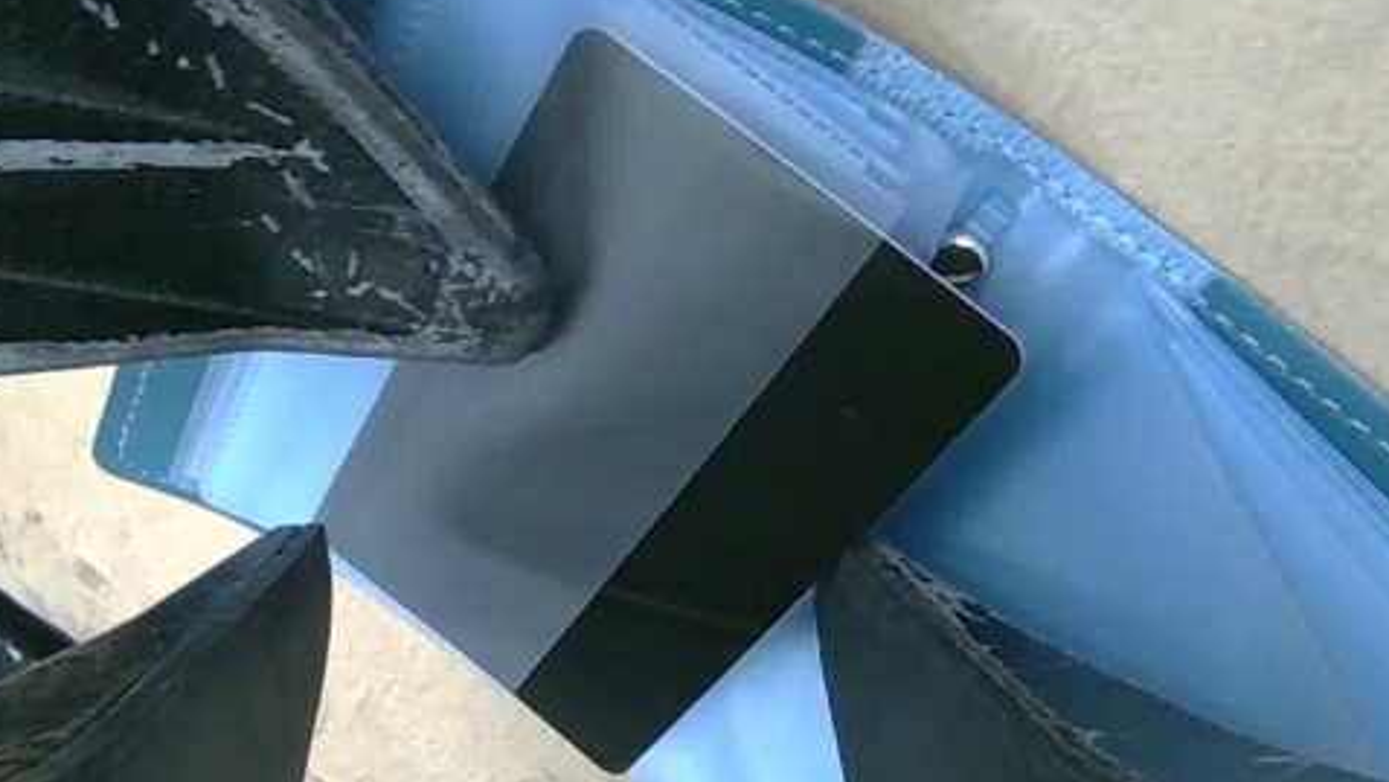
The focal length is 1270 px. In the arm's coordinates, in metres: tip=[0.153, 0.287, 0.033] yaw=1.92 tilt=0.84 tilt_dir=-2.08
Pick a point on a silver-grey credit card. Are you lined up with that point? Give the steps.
Silver-grey credit card: at (637, 417)
Going straight down, the gripper lands at: (568, 566)
Gap right in the image: about 0.009 m
Gap up in the image: about 0.020 m
Image right, in the arm's axes = (cos(yaw), sin(yaw)) = (cos(1.92), sin(1.92)) = (-0.342, 0.940)
Image up, in the arm's axes = (-sin(yaw), cos(yaw)) = (-0.940, -0.342)
Move = gap right * image right + gap up * image up = 0.009 * (-0.342, 0.940) + 0.020 * (-0.940, -0.342) = (-0.022, 0.002) m
Goal = tip + move = (0.153, 0.287) + (-0.022, 0.002) = (0.131, 0.289) m
Length of the move = sqrt((-0.022)^2 + 0.002^2) = 0.022 m
Lined up (within 0.02 m)? 0.022 >= 0.02, so no
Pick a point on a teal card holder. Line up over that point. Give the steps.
Teal card holder: at (1338, 504)
Going straight down, the gripper lands at: (568, 566)
Gap right in the image: about 0.074 m
Gap up in the image: about 0.017 m
Image right, in the arm's axes = (cos(yaw), sin(yaw)) = (cos(1.92), sin(1.92)) = (-0.342, 0.940)
Image up, in the arm's axes = (-sin(yaw), cos(yaw)) = (-0.940, -0.342)
Move = gap right * image right + gap up * image up = 0.074 * (-0.342, 0.940) + 0.017 * (-0.940, -0.342) = (-0.041, 0.064) m
Goal = tip + move = (0.153, 0.287) + (-0.041, 0.064) = (0.112, 0.351) m
Length of the move = sqrt((-0.041)^2 + 0.064^2) = 0.076 m
Lined up before moving (within 0.02 m)? 0.076 >= 0.02, so no
